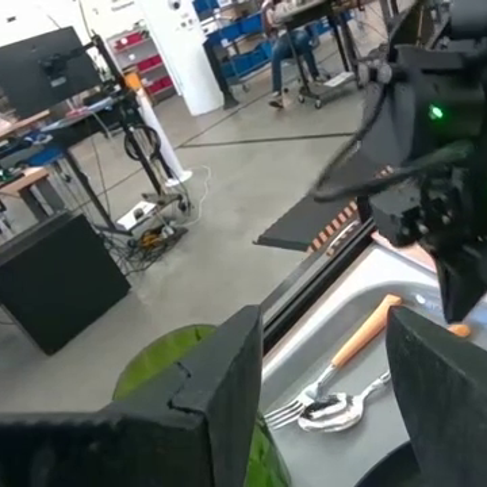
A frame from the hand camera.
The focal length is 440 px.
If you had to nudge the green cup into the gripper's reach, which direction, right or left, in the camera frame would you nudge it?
right

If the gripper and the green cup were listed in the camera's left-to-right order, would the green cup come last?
no

